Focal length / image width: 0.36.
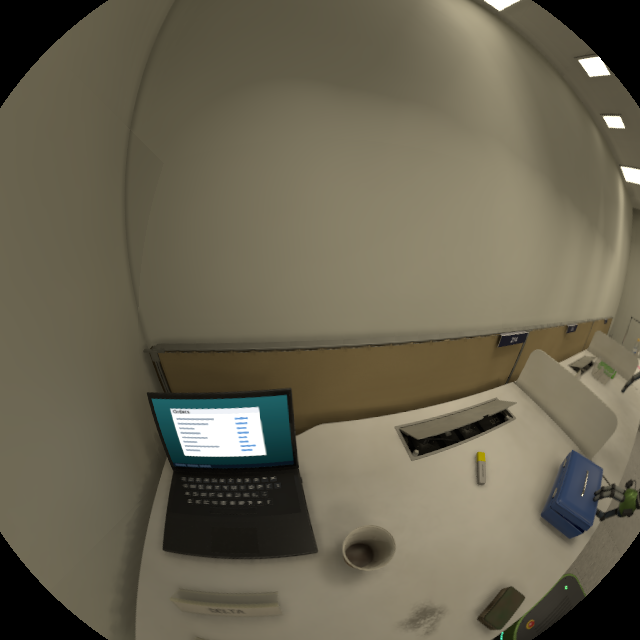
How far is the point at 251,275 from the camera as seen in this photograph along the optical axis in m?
0.514

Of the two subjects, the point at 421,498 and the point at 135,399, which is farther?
the point at 135,399

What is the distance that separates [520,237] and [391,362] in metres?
0.669

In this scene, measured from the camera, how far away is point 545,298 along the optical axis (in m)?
0.719

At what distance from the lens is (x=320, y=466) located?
0.507 metres

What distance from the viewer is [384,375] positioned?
0.642 meters

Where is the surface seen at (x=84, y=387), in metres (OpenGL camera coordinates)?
(-0.456, -0.131, -0.266)

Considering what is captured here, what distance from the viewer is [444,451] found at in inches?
20.66

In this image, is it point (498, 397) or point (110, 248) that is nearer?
point (110, 248)

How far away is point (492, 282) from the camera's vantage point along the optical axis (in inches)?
24.70

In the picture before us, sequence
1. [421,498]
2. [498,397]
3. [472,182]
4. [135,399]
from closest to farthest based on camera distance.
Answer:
[421,498] → [135,399] → [472,182] → [498,397]

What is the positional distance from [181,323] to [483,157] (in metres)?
0.992

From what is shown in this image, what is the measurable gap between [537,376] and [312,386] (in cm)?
93.8

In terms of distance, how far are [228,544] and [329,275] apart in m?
0.647

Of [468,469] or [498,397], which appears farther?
[498,397]

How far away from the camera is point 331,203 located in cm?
47.3

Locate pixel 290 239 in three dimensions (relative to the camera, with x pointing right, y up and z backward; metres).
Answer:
(-0.066, 0.180, -0.494)

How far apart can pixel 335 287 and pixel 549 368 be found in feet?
3.043

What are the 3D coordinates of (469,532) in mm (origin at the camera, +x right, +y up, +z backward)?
(341, -485, -285)

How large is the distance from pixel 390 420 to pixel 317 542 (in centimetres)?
43.0

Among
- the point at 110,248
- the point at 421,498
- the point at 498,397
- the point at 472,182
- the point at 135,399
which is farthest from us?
the point at 498,397

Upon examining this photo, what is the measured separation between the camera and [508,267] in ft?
2.017

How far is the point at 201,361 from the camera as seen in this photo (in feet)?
1.755
